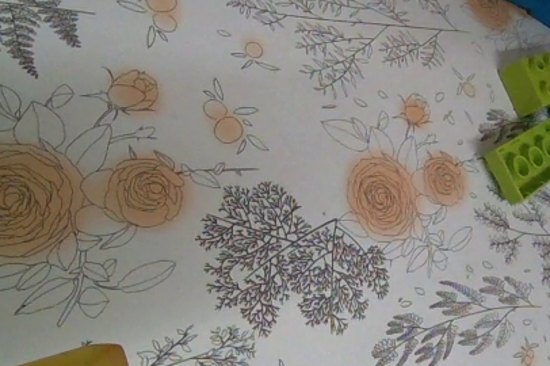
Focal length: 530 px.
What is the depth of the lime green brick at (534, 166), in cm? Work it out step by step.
Actual span: about 3.1 cm
Endpoints: (517, 137), (545, 185)
Span in the image = sqrt((545 - 517)^2 + (185 - 137)^2) = 56 px
Distance from the camera = focal length * actual span / span in the image = 530 * 3.1 / 56 = 29.3 cm
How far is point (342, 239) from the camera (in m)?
0.23
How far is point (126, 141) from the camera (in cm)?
19.4
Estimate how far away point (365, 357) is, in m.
0.22
